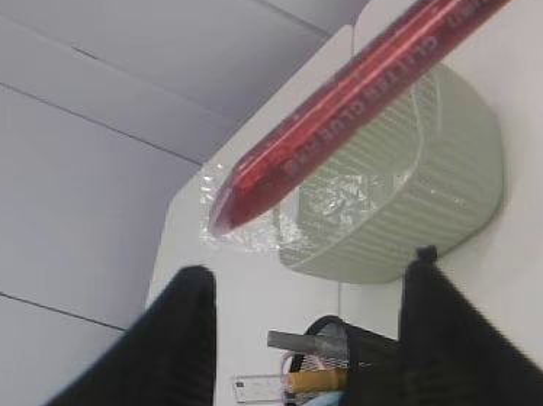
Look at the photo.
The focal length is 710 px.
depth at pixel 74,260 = 1.3 m
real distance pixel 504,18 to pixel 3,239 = 0.9 m
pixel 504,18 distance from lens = 0.6 m
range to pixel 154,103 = 1.3 m
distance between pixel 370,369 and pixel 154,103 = 0.9 m
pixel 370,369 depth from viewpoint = 0.5 m
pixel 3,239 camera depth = 1.2 m
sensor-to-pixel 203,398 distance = 0.1 m
